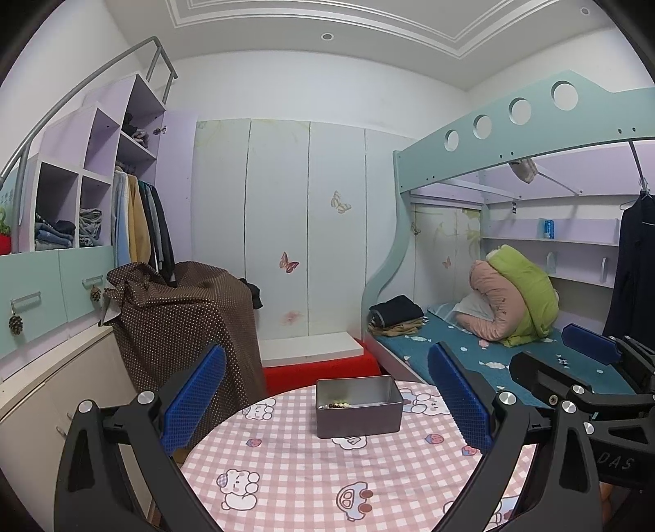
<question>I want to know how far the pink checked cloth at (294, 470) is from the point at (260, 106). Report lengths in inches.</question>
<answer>about 74.7 inches</answer>
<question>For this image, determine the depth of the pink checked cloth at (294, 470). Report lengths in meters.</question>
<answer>about 0.290 meters</answer>
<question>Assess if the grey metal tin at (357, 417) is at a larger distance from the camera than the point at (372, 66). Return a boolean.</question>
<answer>false</answer>
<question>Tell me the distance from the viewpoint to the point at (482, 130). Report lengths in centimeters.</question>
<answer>about 92.4 centimeters</answer>
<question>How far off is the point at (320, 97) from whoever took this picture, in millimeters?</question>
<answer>about 1529 millimeters</answer>
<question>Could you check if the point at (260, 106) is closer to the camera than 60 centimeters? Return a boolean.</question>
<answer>false</answer>
